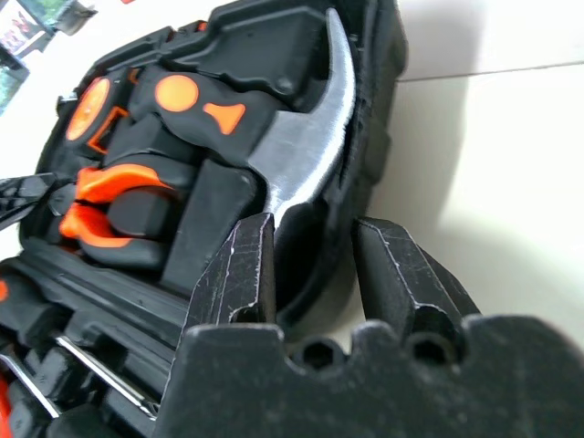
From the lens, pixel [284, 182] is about 0.120 m away.
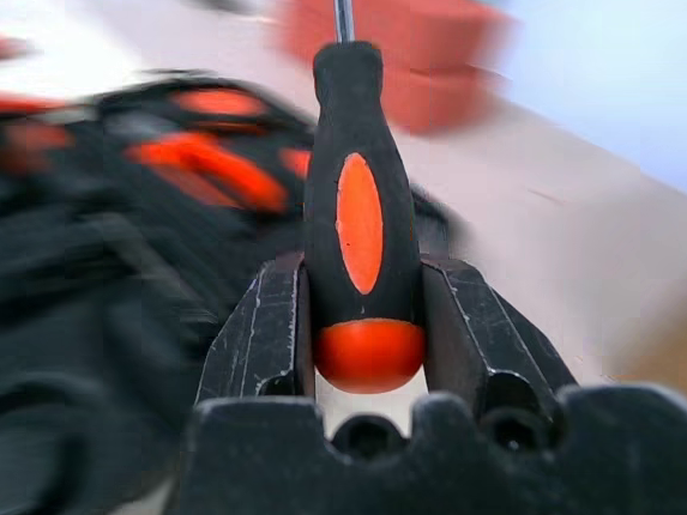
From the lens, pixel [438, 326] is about 0.086 m away.
